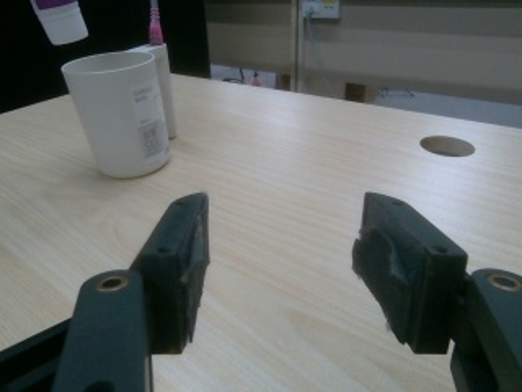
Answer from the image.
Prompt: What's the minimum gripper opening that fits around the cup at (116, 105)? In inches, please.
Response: 2.7 in or so.

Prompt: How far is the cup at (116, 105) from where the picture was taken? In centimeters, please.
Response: Maybe 28.2 cm.

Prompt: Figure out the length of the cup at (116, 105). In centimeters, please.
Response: Roughly 11.7 cm at its longest.

